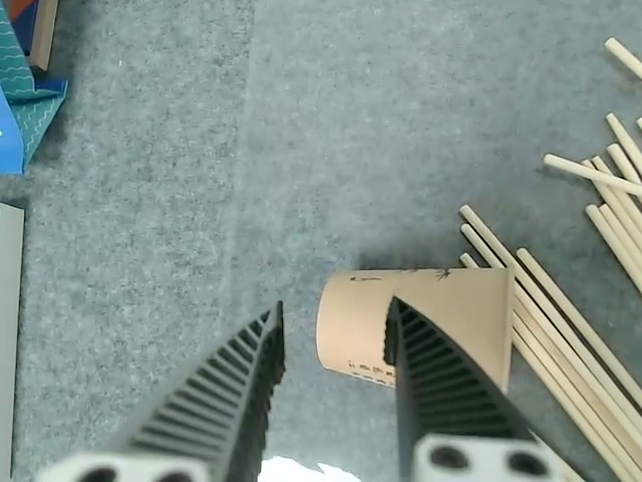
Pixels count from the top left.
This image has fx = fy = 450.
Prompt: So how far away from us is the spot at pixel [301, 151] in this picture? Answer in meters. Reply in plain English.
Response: The spot at pixel [301, 151] lies at roughly 0.297 m from the camera.

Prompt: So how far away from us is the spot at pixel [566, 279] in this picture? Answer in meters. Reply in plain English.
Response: The spot at pixel [566, 279] lies at roughly 0.253 m from the camera.

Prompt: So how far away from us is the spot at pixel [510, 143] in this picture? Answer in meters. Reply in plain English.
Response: The spot at pixel [510, 143] lies at roughly 0.272 m from the camera.

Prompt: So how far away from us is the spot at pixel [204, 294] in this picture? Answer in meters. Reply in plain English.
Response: The spot at pixel [204, 294] lies at roughly 0.293 m from the camera.

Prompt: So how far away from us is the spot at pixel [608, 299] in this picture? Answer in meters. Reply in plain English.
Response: The spot at pixel [608, 299] lies at roughly 0.248 m from the camera.

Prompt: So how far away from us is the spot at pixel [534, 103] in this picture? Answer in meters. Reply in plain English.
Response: The spot at pixel [534, 103] lies at roughly 0.273 m from the camera.

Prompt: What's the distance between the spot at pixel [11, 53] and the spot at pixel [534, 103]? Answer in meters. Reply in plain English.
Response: A straight line from the spot at pixel [11, 53] to the spot at pixel [534, 103] would be 0.333 m long.

